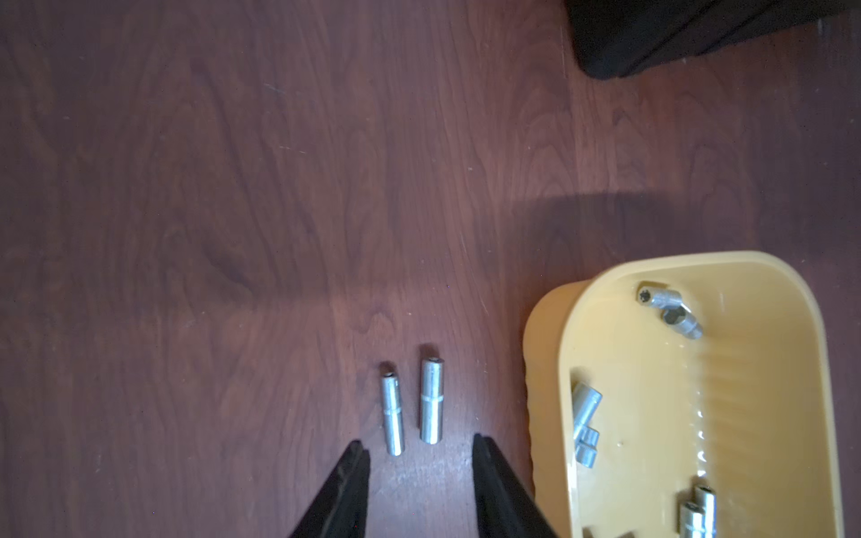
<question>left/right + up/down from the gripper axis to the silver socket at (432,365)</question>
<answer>right: 0.4 cm, then down: 4.8 cm</answer>
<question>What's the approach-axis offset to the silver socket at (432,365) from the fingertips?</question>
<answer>8.4 cm</answer>
